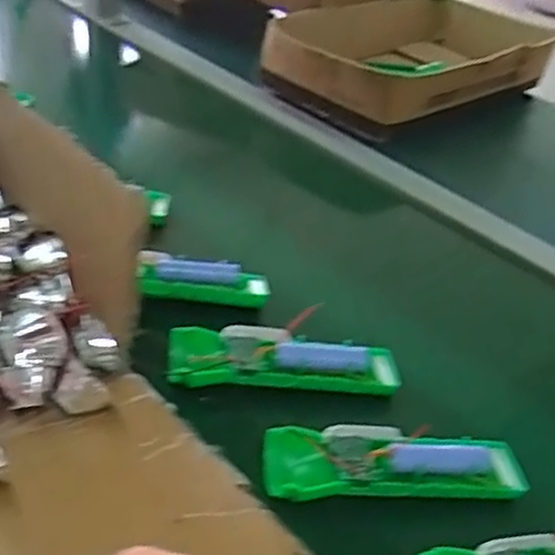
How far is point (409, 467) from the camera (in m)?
0.479
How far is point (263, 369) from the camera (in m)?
0.550
